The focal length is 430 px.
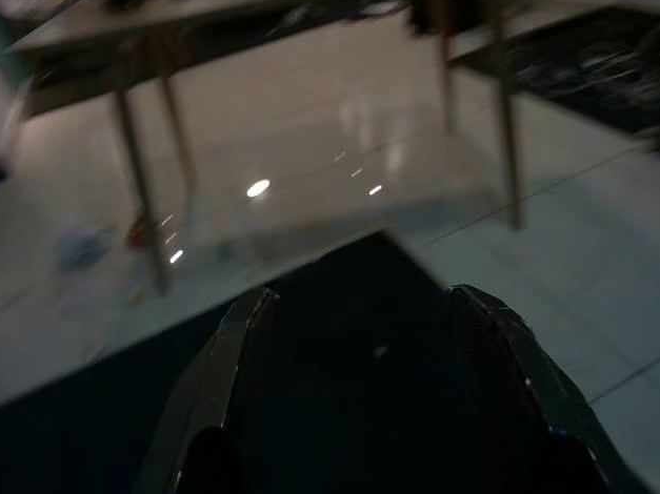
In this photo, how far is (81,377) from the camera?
39.91 inches

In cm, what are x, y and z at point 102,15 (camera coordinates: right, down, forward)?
(-48.5, -49.6, 91.2)

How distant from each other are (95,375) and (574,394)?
114.9 centimetres

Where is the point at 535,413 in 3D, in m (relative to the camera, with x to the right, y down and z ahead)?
(0.034, 0.028, 0.070)

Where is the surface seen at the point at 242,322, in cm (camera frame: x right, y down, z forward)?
(-1.7, 1.5, 8.6)

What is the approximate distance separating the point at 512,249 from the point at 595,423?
114.1 cm

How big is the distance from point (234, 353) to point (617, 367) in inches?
40.16

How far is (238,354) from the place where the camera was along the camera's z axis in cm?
7.7

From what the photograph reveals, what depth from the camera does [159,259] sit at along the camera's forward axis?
1.13m

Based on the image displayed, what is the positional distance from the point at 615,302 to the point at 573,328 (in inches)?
5.13

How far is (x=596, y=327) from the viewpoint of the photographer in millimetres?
927

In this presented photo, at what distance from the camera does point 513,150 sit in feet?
3.45

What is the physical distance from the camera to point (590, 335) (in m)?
0.92

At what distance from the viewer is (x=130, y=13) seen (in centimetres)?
88.8

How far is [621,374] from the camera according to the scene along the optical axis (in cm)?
85.5

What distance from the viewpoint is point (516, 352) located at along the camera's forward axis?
7.7 centimetres
